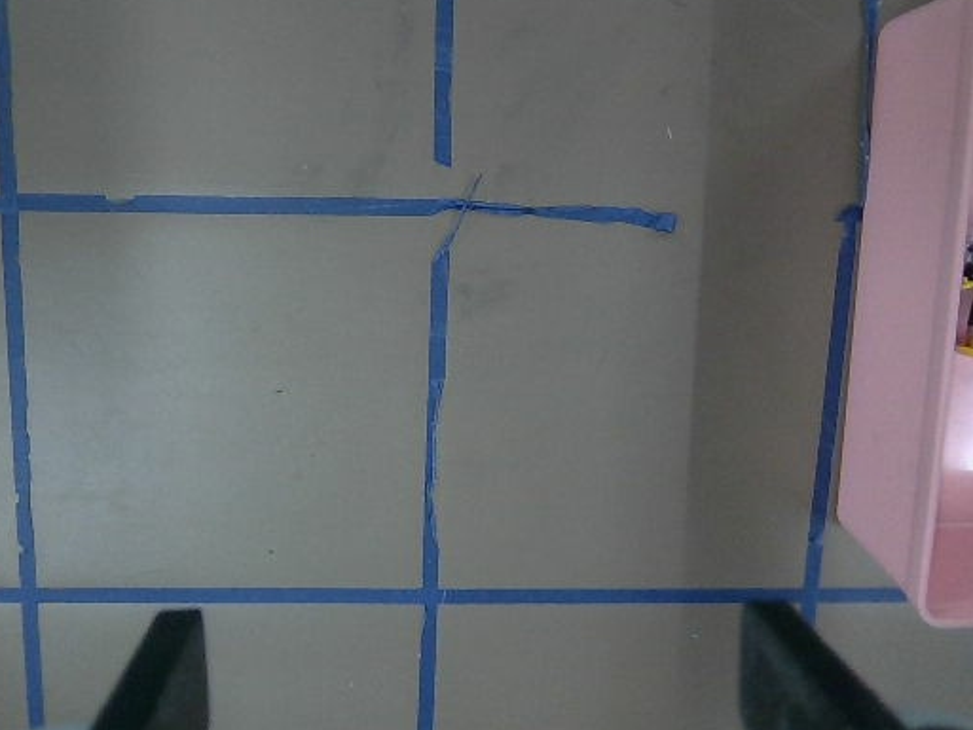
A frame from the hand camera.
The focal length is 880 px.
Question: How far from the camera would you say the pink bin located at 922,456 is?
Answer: 0.440m, roughly.

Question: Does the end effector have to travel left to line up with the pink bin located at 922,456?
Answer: no

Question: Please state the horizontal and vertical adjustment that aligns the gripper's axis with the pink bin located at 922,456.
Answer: Shift 0.247m to the right and 0.048m down.

